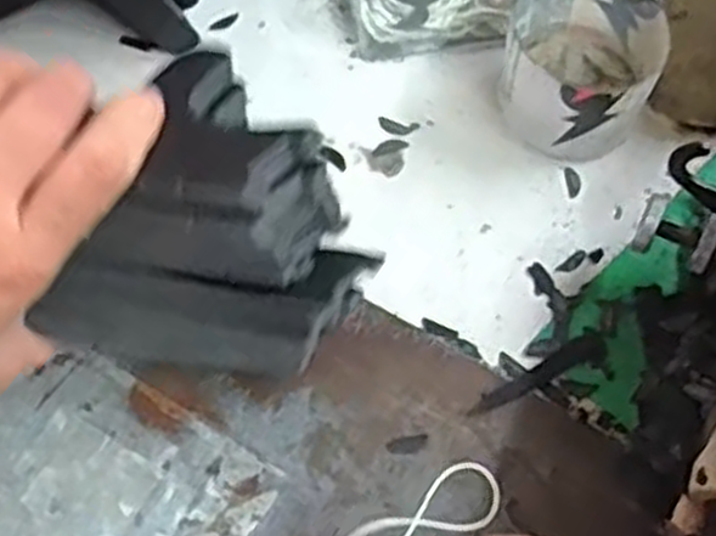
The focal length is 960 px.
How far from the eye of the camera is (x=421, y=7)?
46.5 cm

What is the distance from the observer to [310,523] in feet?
1.174

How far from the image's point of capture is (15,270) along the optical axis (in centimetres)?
29.2

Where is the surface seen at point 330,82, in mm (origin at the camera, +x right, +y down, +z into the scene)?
(-13, -87, 459)

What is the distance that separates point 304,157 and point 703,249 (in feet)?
0.546

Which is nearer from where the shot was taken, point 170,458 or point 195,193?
point 195,193

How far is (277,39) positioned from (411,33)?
0.211 feet

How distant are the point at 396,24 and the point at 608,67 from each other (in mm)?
102

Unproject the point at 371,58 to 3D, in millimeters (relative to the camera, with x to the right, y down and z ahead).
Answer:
(7, -100, 467)

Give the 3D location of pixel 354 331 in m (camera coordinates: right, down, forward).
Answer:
(-0.001, 0.026, 0.394)

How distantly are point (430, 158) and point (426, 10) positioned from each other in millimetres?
77

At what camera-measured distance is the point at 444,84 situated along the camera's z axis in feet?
1.508

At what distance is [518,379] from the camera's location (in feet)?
1.275

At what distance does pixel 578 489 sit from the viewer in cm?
36.7

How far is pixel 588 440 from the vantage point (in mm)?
377

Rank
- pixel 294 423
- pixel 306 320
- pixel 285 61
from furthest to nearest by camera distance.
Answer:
pixel 285 61
pixel 294 423
pixel 306 320

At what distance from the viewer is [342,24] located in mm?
477

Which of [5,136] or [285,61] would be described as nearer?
[5,136]

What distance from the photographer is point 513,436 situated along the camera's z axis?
376 millimetres

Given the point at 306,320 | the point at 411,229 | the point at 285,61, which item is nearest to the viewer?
the point at 306,320

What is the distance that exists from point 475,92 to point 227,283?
0.183m

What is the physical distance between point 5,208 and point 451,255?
0.193m

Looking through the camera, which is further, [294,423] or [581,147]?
[581,147]
